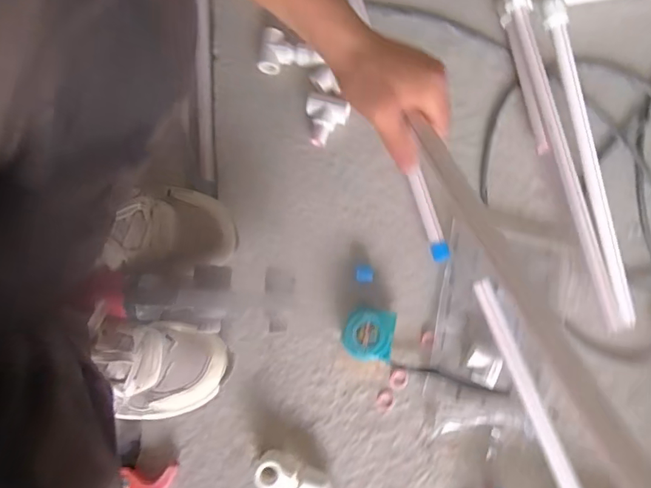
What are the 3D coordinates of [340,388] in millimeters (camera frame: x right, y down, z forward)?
(20, 179, 589)

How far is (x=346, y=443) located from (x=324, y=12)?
0.468 metres

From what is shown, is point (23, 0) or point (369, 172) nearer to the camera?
point (23, 0)

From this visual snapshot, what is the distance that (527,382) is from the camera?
1.655 feet

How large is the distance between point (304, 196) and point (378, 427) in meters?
0.308

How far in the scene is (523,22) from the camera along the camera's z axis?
601 mm

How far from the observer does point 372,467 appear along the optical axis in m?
0.568

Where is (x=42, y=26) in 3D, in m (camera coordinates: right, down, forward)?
(-0.112, -0.087, 0.207)

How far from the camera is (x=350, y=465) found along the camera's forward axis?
0.572m

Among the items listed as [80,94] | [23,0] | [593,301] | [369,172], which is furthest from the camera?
[369,172]

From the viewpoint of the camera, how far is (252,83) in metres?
0.683

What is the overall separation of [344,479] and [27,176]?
471 millimetres

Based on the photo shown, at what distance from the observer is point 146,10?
231 mm

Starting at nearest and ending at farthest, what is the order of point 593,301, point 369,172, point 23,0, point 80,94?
point 23,0 → point 80,94 → point 593,301 → point 369,172

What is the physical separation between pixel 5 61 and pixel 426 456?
0.545 meters

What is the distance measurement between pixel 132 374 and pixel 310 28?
1.322 feet

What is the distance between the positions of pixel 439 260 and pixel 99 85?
0.448m

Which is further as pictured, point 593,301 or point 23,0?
point 593,301

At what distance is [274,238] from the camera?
0.642m

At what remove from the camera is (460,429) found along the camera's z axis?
1.827 feet

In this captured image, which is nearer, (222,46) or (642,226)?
(642,226)

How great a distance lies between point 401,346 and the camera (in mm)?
592

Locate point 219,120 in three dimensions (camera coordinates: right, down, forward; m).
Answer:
(-0.142, -0.170, 0.684)
